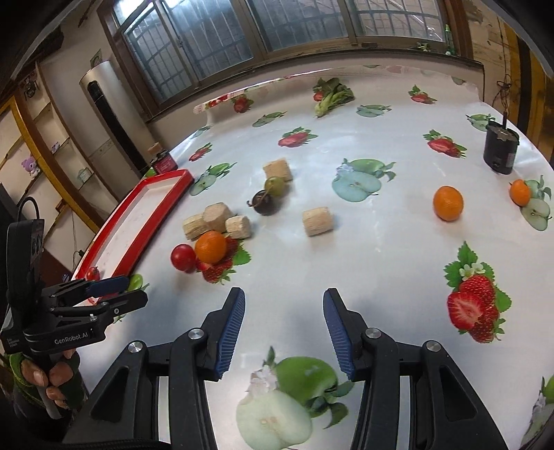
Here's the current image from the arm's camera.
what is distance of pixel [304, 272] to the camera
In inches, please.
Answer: 7.5
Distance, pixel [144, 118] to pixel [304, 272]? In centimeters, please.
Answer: 235.5
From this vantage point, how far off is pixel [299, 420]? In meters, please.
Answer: 0.111
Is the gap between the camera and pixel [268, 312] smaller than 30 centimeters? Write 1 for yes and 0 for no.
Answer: 1
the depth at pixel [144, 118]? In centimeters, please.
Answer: 158.3
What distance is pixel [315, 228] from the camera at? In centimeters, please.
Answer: 20.1
